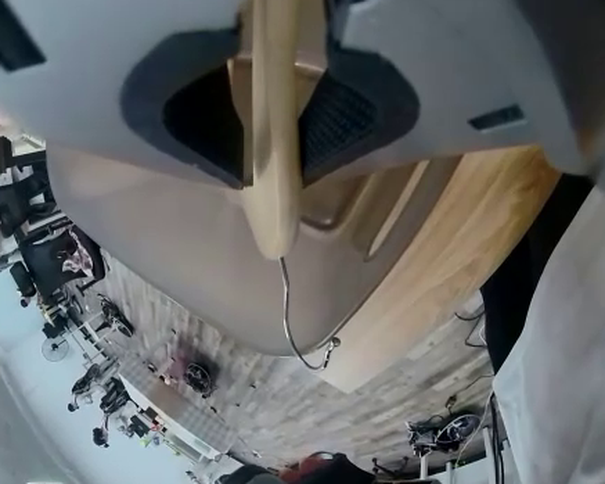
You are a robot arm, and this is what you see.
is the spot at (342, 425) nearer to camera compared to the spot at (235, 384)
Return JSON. {"value": true}
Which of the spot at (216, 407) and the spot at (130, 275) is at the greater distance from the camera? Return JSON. {"value": "spot at (216, 407)"}
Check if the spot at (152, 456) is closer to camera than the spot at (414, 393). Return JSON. {"value": false}
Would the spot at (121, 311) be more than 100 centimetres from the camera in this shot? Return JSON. {"value": true}
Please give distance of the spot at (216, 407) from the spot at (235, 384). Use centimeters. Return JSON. {"value_cm": 105}
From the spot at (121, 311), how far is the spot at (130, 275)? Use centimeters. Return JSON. {"value_cm": 103}
